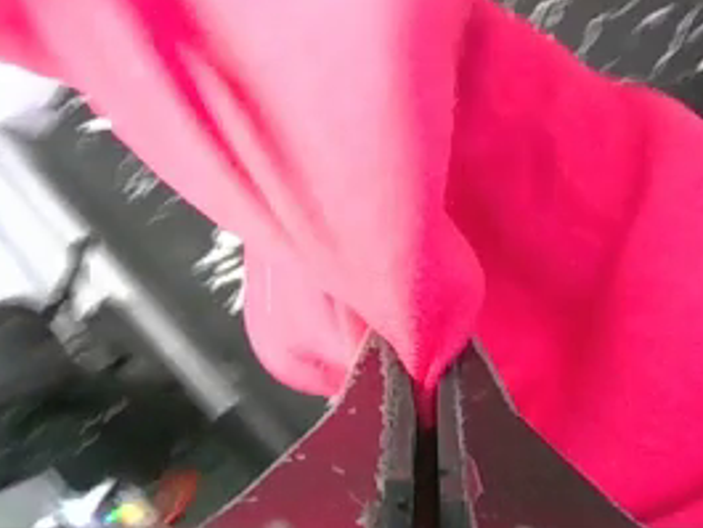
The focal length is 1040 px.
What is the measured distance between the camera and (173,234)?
667 millimetres

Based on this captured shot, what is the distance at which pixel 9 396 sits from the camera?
0.495m

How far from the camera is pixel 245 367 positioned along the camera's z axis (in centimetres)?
61.2

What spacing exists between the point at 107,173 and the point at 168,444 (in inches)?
8.33

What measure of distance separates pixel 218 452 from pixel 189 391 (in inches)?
1.70

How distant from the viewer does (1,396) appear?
0.495 meters

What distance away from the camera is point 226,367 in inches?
24.41

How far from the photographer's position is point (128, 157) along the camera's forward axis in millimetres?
709

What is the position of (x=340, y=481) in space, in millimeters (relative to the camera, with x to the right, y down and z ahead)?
(-1, 19, 91)

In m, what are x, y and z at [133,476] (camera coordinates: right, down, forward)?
(-0.120, 0.117, 0.594)

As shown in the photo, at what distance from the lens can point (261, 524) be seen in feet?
0.267

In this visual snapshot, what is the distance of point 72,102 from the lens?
75.6 centimetres

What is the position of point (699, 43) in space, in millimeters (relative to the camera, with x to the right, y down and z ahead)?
(170, -108, 491)

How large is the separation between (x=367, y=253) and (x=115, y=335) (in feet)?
1.800

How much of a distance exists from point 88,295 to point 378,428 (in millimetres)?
621

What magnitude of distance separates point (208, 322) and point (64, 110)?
227mm

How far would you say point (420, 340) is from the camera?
0.134m
